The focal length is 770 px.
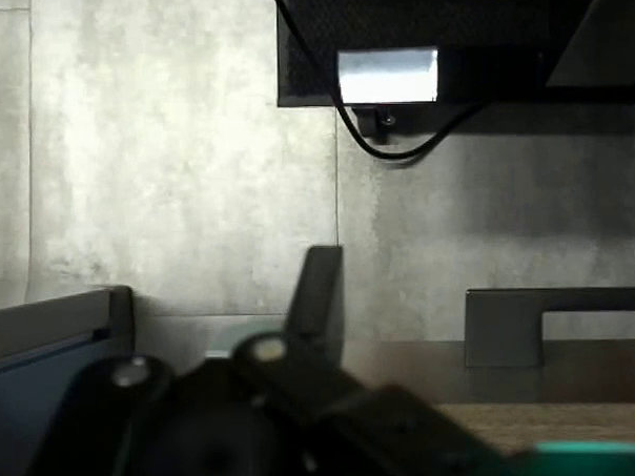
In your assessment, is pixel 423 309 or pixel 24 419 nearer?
pixel 24 419

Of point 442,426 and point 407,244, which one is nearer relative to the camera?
point 442,426

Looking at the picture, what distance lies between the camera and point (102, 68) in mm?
1153

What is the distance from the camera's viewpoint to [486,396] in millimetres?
279

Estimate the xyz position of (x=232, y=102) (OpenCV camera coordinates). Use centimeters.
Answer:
(-11.9, -19.6, 111.8)

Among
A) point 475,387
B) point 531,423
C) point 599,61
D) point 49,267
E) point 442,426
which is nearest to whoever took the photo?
point 442,426

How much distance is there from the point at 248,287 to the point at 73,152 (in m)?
0.33

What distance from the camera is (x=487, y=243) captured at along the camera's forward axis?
1062mm

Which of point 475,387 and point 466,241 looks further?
point 466,241

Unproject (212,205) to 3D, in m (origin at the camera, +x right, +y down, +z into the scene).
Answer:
(-0.147, -0.048, 1.127)

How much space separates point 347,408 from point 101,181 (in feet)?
3.65

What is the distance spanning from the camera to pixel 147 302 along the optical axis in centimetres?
115.0

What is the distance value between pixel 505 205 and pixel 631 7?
559 mm

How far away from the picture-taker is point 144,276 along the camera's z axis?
1149 mm

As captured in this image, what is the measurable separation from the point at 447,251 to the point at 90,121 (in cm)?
55.0

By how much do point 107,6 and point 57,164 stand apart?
9.51 inches

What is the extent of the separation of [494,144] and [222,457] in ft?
3.24

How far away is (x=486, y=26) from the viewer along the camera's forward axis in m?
1.04

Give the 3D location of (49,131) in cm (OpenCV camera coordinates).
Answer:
(-38.7, -15.7, 117.0)

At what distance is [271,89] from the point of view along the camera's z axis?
110.7 cm

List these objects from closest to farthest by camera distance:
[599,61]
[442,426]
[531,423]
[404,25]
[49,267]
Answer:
[442,426]
[531,423]
[599,61]
[404,25]
[49,267]

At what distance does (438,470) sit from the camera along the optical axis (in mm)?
84

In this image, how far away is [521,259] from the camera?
3.460 ft
